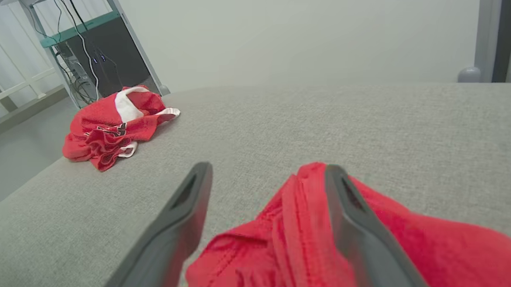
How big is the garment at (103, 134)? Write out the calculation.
Physical span ≈ 14.8 cm
Edge pixels: (73, 160), (152, 93)
Span in pixels = √((152 - 73)² + (160 - 93)²) = 104 px
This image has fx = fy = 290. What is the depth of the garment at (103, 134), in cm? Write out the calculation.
Distance = focal length × physical span / span in pixels = 290 × 14.8 / 104 = 41.3 cm
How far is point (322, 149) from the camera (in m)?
0.256
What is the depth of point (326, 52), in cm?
69.3
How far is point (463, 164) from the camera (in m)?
0.196
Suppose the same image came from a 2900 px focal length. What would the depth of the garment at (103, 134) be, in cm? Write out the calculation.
Distance = focal length × physical span / span in pixels = 2900 × 14.8 / 104 = 412.7 cm
